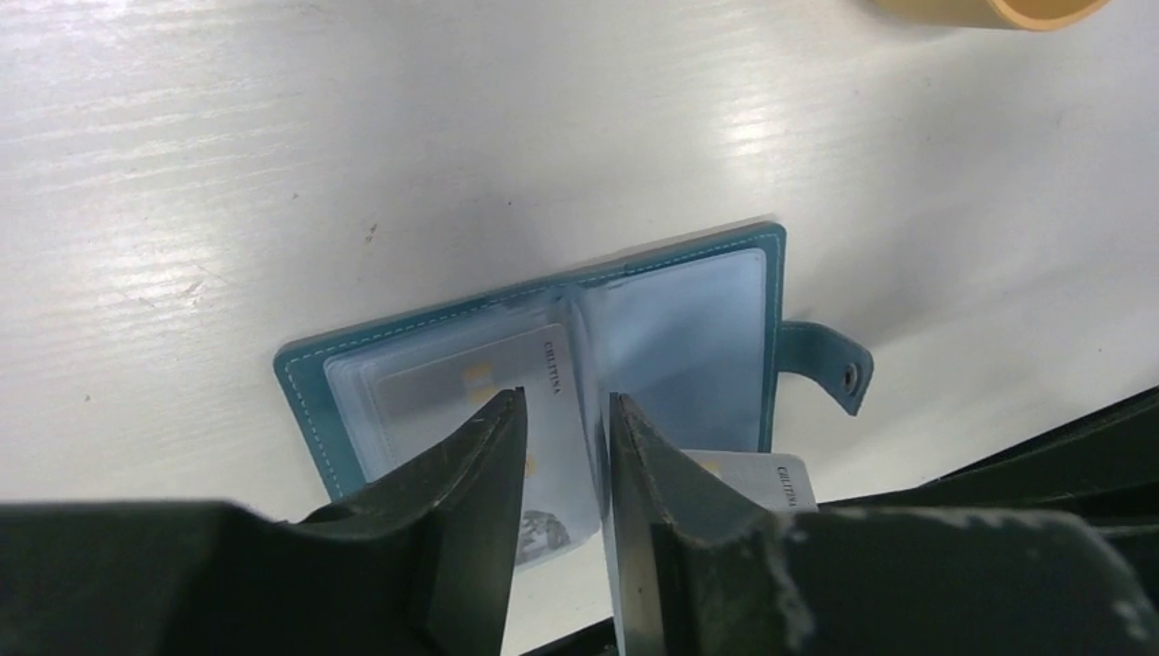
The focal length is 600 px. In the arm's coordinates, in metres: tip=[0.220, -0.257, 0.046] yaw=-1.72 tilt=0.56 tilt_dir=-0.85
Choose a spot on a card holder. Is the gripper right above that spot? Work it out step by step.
Card holder: pixel (653, 327)
Spot straight below the gripper: (531, 342)
Error right in the picture: about 0.038 m
Error up in the picture: about 0.001 m
Picture right, in the arm's axes = (cos(yaw), sin(yaw)) = (cos(-1.72), sin(-1.72)) = (-0.149, -0.989)
Picture up, in the arm's axes = (-sin(yaw), cos(yaw)) = (0.989, -0.149)
Move = error right * picture right + error up * picture up = 0.038 * (-0.149, -0.989) + 0.001 * (0.989, -0.149) = (-0.005, -0.038) m
New position = tip + move = (0.220, -0.257) + (-0.005, -0.038) = (0.215, -0.295) m
Distance to move = sqrt((-0.005)^2 + (-0.038)^2) = 0.038 m
Lined up (within 0.02 m)? 0.038 >= 0.02, so no
